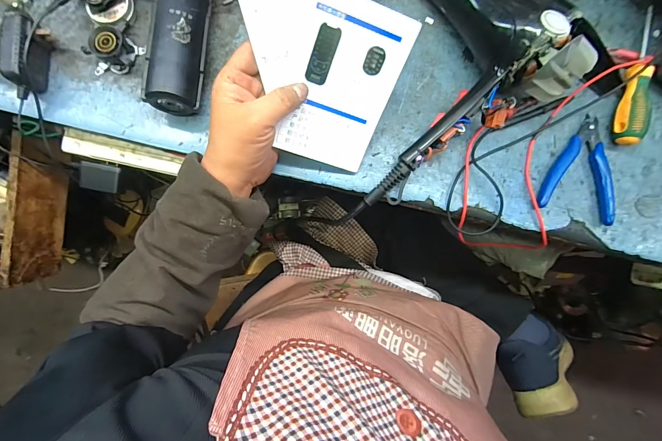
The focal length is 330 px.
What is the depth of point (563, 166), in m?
0.350
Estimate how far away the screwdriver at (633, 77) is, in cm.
35.8
